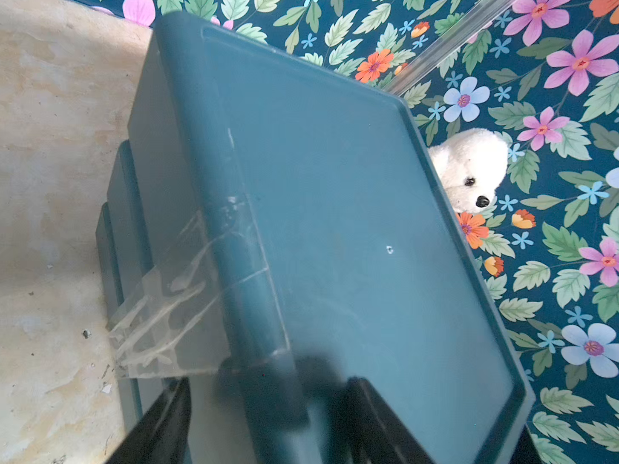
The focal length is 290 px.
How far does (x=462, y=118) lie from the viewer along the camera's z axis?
2.277 feet

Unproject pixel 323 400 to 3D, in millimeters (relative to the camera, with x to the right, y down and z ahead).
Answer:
(4, 51, 93)

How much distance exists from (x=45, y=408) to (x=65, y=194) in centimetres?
16.9

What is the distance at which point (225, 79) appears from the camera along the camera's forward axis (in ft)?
0.375

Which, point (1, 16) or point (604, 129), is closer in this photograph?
point (1, 16)

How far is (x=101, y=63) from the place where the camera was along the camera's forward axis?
0.309 metres

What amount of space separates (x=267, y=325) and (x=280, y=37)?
549 millimetres

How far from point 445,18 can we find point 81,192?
725mm

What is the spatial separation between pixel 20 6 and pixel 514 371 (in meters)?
0.542

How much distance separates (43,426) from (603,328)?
0.810m

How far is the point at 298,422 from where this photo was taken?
0.077 m

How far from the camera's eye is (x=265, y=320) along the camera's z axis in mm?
82

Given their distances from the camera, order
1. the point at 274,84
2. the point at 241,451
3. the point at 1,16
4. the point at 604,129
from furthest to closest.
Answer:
the point at 604,129, the point at 1,16, the point at 274,84, the point at 241,451

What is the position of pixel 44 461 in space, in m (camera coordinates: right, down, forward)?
(-0.189, 0.154, 0.179)

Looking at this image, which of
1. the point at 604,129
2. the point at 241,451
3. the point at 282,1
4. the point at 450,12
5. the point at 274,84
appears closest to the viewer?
the point at 241,451

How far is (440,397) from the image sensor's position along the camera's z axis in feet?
0.459

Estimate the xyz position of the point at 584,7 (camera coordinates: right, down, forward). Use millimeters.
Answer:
(460, -359, 552)

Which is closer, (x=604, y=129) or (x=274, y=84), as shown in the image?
(x=274, y=84)

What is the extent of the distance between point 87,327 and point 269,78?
0.785 ft

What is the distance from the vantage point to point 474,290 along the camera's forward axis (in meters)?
0.201

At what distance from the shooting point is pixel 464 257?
206 mm

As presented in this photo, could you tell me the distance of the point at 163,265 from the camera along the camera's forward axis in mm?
118

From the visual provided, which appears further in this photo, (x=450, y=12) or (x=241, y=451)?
(x=450, y=12)
